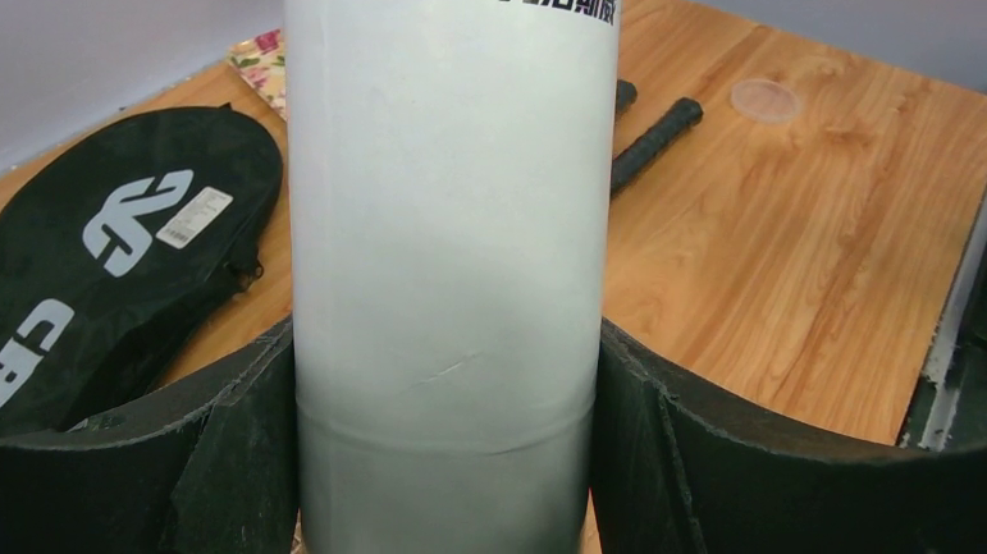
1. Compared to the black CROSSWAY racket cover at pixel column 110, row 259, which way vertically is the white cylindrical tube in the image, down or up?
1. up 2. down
1
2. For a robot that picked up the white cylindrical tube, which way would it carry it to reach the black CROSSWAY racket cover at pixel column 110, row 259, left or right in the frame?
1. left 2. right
1
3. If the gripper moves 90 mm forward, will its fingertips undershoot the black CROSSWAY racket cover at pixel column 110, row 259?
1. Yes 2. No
1
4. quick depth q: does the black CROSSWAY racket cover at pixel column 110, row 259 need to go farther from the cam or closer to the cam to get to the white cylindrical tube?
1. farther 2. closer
2
